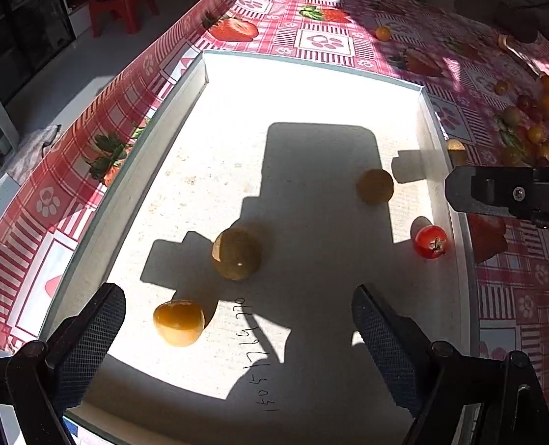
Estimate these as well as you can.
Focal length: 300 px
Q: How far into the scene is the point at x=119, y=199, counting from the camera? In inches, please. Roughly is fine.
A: Maybe 6 in.
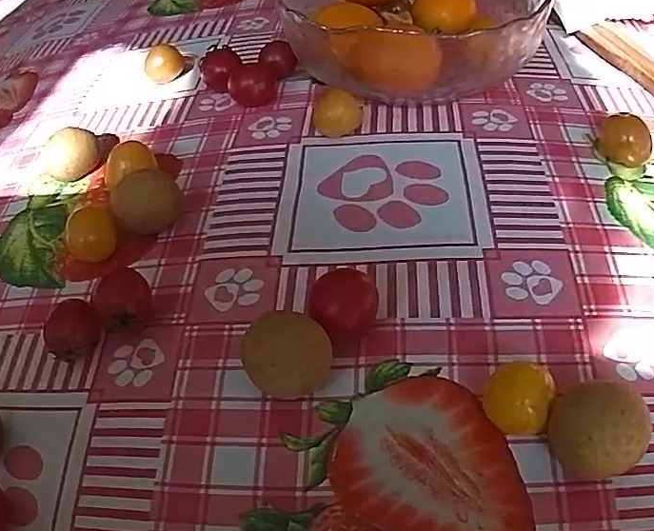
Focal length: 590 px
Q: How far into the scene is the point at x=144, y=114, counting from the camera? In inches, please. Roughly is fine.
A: Maybe 11 in.
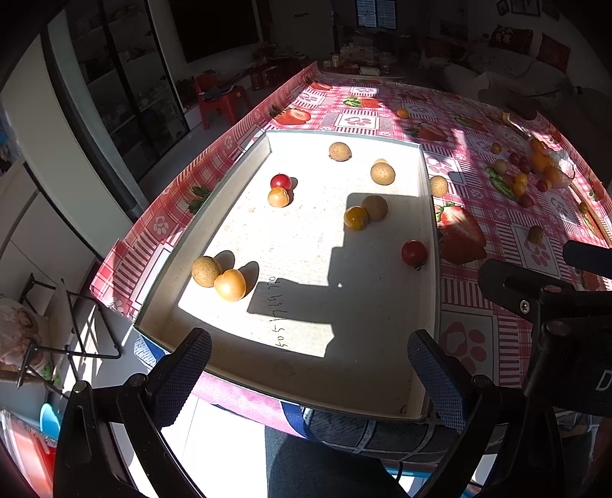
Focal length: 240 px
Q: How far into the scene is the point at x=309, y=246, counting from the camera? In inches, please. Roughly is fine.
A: Maybe 8 in.
